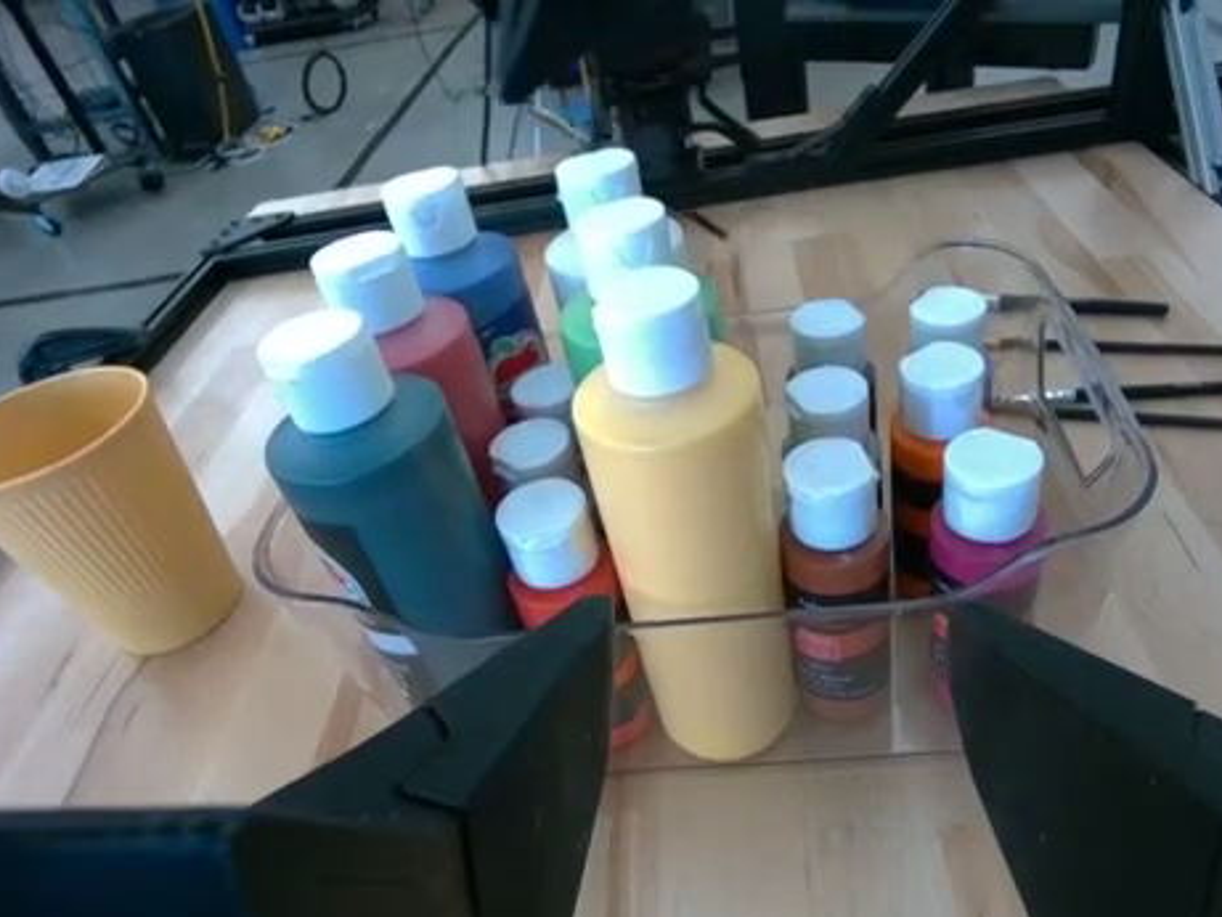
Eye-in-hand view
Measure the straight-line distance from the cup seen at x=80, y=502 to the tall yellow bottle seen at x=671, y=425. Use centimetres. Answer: 24.3 cm
